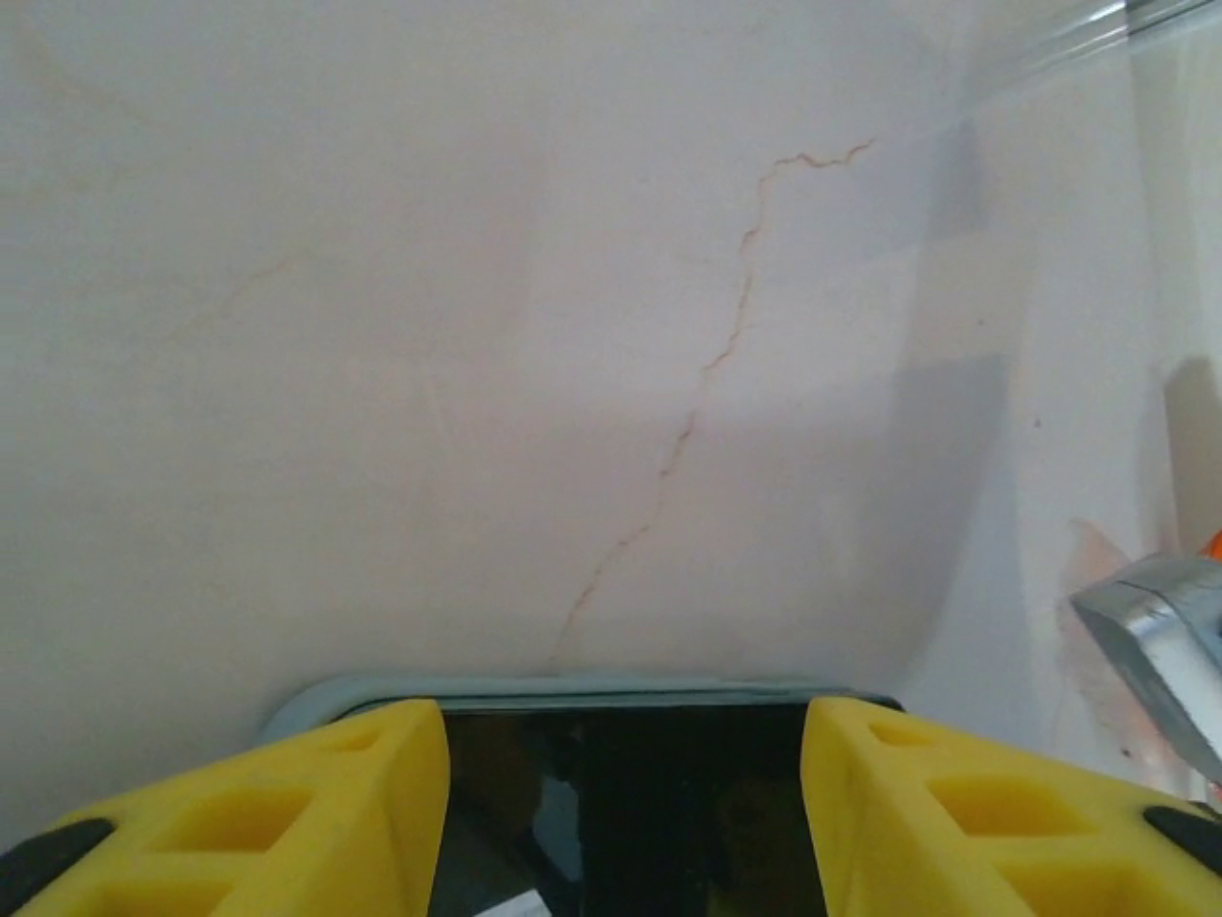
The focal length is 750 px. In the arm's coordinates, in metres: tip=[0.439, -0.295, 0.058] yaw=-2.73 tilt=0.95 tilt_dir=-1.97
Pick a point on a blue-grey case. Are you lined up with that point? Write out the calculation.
Blue-grey case: pixel (573, 688)
Going straight down, the gripper lands at: (476, 706)
Error right in the picture ≈ 0.024 m
Error up in the picture ≈ -0.001 m
Picture right, in the arm's axes = (cos(yaw), sin(yaw)) = (cos(-2.73), sin(-2.73)) = (-0.916, -0.400)
Picture up, in the arm's axes = (-sin(yaw), cos(yaw)) = (0.400, -0.916)
Move = error right × picture right + error up × picture up = 0.024 × (-0.916, -0.400) + (-0.001) × (0.400, -0.916) = (-0.022, -0.009) m
Target = tip + move = (0.439, -0.295) + (-0.022, -0.009) = (0.417, -0.304) m
Distance to move = √((-0.022)² + (-0.009)²) = 0.024 m
Lined up (within 0.02 m)? 0.024 ≥ 0.02, so no
